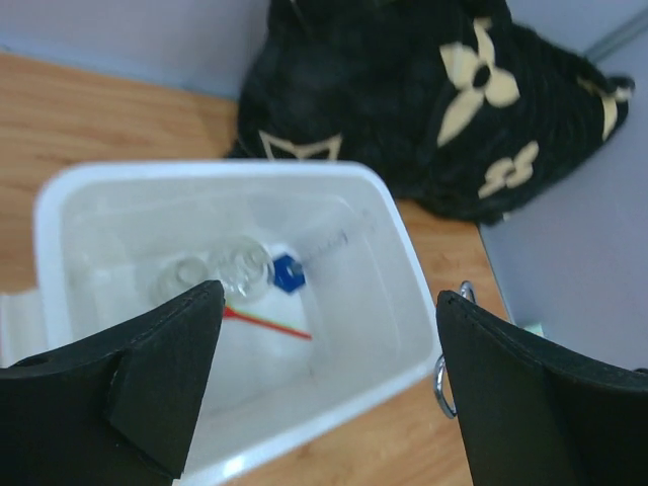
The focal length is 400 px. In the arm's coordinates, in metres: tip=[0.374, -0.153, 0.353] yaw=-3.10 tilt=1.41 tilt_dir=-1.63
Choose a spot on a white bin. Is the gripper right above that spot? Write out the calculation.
White bin: pixel (113, 222)
Going straight down, the gripper lands at: (153, 398)
Gap right in the image ≈ -0.082 m
Gap up in the image ≈ 0.121 m
Image right, in the arm's axes = (cos(yaw), sin(yaw)) = (cos(-3.10), sin(-3.10)) = (-0.999, -0.042)
Image up, in the arm's axes = (-sin(yaw), cos(yaw)) = (0.042, -0.999)
Move = gap right * image right + gap up * image up = -0.082 * (-0.999, -0.042) + 0.121 * (0.042, -0.999) = (0.087, -0.117) m
New position = tip + move = (0.374, -0.153) + (0.087, -0.117) = (0.461, -0.270) m
Distance to move = sqrt(0.087^2 + (-0.117)^2) = 0.146 m
Lined up (within 0.02 m)? 0.146 >= 0.02, so no
